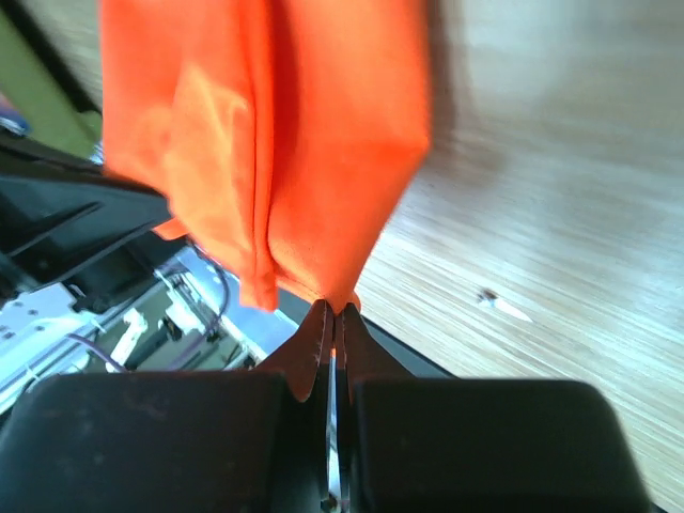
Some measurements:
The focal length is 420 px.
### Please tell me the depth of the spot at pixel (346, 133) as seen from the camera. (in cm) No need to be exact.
about 14cm

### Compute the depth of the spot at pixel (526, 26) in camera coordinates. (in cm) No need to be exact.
about 9cm

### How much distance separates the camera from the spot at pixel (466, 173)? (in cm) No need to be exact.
about 14cm

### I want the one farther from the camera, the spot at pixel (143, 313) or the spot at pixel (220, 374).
the spot at pixel (143, 313)

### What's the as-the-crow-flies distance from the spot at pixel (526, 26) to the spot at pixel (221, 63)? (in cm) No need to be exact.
about 9cm

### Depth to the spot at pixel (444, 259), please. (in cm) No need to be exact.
about 18cm

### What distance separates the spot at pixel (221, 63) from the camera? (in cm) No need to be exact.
about 14cm

